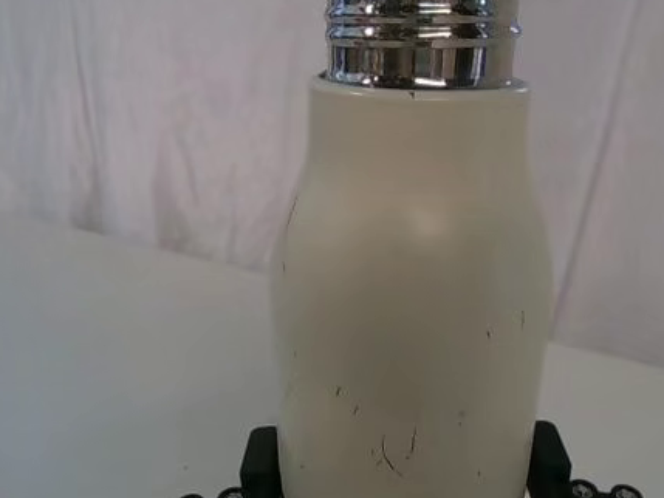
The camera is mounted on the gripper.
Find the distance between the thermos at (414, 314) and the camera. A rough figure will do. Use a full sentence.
The thermos at (414, 314) lies at roughly 5in from the camera.
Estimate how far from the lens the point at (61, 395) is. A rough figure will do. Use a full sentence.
Looking through the camera, the point at (61, 395) is about 15in away.
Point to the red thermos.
I can't tell, because I don't see any red thermos.
